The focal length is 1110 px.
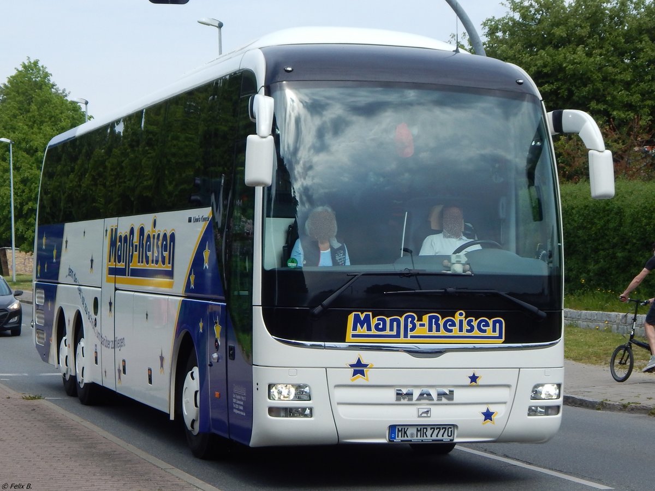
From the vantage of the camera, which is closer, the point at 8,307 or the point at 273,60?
the point at 273,60

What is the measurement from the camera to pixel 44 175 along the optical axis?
55.6ft

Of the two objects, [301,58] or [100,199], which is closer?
[301,58]

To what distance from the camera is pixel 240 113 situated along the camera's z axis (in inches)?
338

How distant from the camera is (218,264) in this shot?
8.76 metres

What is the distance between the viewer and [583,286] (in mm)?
23625

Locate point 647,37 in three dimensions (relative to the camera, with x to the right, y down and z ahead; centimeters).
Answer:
(1271, -826, 4406)

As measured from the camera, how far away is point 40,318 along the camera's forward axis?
16.5 m

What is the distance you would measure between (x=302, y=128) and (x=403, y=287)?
4.47ft

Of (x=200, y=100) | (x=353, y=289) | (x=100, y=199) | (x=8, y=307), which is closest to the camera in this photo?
(x=353, y=289)

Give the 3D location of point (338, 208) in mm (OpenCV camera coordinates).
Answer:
(80, -264, 7945)

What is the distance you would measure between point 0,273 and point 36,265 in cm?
5950

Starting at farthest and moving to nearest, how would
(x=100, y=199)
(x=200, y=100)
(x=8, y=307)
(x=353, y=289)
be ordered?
(x=8, y=307) → (x=100, y=199) → (x=200, y=100) → (x=353, y=289)

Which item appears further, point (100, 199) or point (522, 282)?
point (100, 199)

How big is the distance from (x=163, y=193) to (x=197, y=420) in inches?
90.9

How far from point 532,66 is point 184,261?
36.5 metres

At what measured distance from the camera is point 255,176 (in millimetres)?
7508

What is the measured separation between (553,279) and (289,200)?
2.04 metres

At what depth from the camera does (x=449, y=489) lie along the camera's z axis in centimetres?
826

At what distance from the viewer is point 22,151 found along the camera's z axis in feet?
210

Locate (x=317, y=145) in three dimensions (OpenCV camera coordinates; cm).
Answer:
(-7, -73, 802)

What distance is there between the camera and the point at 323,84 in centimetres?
817

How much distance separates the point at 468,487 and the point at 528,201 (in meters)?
2.20
